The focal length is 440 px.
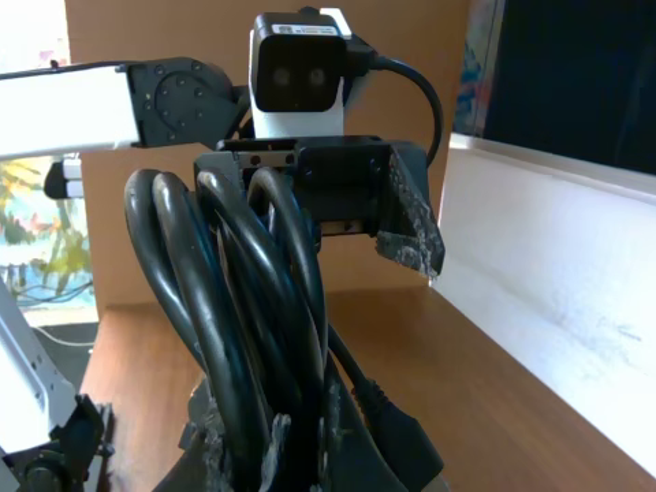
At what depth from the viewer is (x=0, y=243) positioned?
238.8 cm

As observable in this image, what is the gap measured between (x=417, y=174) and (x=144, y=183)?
6.87 inches

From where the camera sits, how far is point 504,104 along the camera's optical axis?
108.8 centimetres

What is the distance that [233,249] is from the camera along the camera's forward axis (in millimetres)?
87

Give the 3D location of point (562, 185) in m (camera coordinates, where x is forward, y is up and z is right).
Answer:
(0.793, 0.104, 0.397)

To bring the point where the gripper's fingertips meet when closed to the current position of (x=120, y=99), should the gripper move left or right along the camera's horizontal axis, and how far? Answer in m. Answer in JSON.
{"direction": "left", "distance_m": 0.133}

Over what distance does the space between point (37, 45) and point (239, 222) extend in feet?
8.022

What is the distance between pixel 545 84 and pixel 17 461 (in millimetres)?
1102

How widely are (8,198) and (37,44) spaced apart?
908mm

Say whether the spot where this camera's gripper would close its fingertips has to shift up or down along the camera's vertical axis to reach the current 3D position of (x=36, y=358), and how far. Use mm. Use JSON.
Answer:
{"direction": "down", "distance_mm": 73}

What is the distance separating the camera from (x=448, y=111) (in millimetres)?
1055

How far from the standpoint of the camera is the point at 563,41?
938 mm

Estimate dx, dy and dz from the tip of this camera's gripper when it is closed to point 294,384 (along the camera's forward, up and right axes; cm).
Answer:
(-0.7, 0.7, 0.2)

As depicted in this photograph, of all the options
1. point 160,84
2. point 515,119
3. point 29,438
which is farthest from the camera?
point 515,119

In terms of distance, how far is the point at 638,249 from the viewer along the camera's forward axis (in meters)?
0.671

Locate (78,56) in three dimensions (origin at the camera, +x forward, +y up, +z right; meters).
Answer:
(0.779, 0.353, -0.463)

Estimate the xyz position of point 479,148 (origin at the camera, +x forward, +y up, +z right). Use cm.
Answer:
(102.4, 21.9, 33.4)

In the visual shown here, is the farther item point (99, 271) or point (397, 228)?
point (99, 271)

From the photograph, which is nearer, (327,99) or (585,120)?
(327,99)

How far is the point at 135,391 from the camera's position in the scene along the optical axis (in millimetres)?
709

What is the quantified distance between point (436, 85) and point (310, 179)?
2.876 feet

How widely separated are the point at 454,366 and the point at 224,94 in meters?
0.725

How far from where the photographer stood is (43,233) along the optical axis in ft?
8.035

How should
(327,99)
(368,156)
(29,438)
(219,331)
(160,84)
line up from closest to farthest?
(219,331) < (327,99) < (368,156) < (160,84) < (29,438)

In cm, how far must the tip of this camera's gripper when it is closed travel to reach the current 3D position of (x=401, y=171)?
16.6

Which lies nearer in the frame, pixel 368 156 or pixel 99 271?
pixel 368 156

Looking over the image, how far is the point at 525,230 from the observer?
2.863ft
